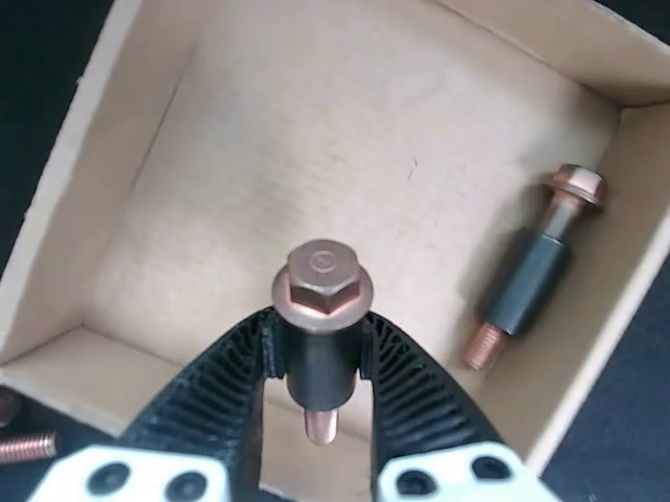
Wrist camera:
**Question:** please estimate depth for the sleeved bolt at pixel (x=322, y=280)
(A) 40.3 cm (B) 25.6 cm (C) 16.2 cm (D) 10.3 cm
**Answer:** D

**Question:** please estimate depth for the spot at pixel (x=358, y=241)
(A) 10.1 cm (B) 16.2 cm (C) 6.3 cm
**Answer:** B

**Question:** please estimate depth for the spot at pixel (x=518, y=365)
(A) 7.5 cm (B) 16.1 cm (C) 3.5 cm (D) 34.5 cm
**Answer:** B

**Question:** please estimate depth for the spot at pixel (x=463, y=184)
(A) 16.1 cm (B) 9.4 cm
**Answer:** A

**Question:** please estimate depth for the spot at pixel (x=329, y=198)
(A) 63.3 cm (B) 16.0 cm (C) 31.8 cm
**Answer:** B

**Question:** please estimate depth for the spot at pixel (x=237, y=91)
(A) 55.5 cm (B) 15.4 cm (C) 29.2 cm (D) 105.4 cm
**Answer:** B

